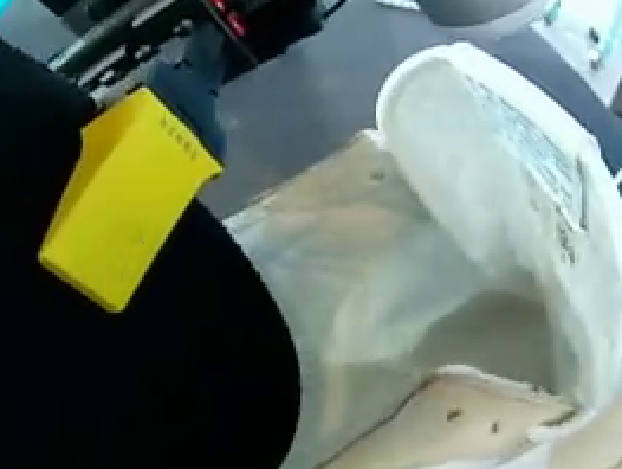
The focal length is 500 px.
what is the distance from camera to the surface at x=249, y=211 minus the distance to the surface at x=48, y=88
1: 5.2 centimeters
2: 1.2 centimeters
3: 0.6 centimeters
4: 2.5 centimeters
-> 1
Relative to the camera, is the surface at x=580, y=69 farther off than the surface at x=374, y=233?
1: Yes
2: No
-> 1
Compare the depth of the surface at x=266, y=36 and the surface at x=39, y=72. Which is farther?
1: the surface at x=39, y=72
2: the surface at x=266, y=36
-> 2
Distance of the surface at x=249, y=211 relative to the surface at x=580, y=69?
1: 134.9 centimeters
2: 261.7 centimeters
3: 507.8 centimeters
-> 2
